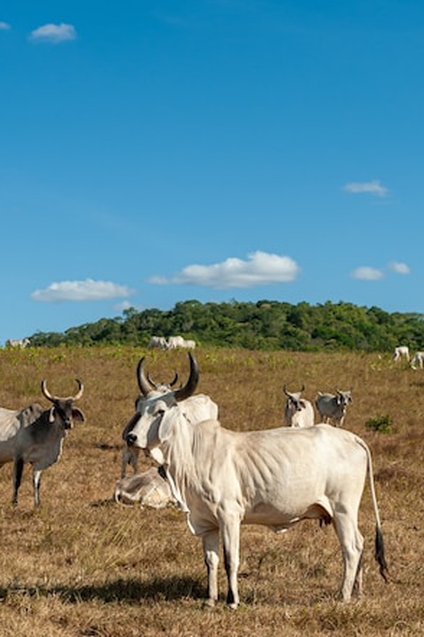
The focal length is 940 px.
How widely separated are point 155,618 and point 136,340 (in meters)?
44.0

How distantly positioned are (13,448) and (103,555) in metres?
4.80

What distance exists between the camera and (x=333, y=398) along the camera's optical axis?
23.7m

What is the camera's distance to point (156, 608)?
7.44m

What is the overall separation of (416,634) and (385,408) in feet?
58.2

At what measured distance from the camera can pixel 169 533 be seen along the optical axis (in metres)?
11.1

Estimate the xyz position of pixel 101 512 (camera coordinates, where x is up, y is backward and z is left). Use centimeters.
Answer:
(-253, -1217, 144)

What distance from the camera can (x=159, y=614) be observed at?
7272mm

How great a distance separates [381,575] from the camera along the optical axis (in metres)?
8.73

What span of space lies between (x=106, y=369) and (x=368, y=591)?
70.8 feet

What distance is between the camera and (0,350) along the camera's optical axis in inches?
1340

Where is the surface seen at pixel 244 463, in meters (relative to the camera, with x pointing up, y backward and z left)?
(-1.24, -7.99, -0.28)

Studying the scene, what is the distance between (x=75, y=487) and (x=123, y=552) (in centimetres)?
495

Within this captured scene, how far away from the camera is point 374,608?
7376 mm

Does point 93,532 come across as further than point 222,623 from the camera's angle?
Yes

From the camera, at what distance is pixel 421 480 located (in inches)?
584

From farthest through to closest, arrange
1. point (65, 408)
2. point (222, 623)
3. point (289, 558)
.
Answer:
point (65, 408) > point (289, 558) > point (222, 623)

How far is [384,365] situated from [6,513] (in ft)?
76.3

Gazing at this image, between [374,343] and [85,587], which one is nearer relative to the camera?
[85,587]

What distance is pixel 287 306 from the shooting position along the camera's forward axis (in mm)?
61261

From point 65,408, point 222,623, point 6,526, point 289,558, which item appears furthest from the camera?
point 65,408

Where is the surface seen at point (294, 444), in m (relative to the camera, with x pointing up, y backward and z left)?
(-1.09, -8.07, -0.71)

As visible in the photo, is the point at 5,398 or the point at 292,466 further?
the point at 5,398
